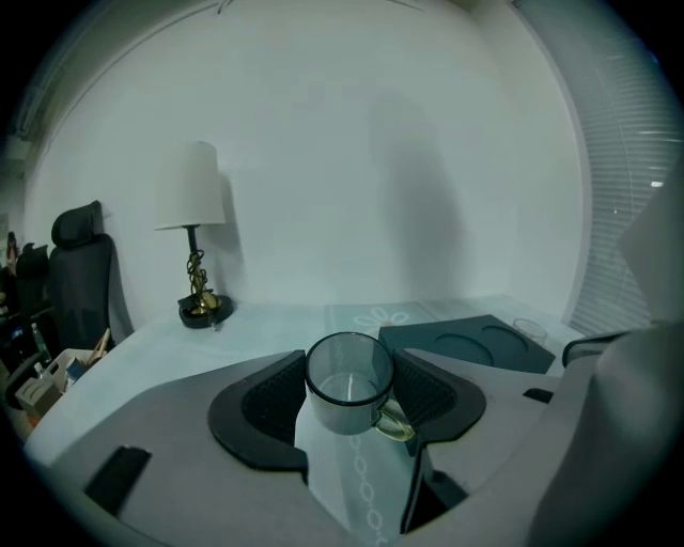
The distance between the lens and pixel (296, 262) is fifteen inches.
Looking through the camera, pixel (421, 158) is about fourteen inches away.
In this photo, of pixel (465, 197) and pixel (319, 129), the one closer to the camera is pixel (319, 129).
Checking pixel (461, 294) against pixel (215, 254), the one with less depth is pixel (215, 254).
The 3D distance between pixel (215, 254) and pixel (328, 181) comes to thirteen inches.
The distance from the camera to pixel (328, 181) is fourteen inches.
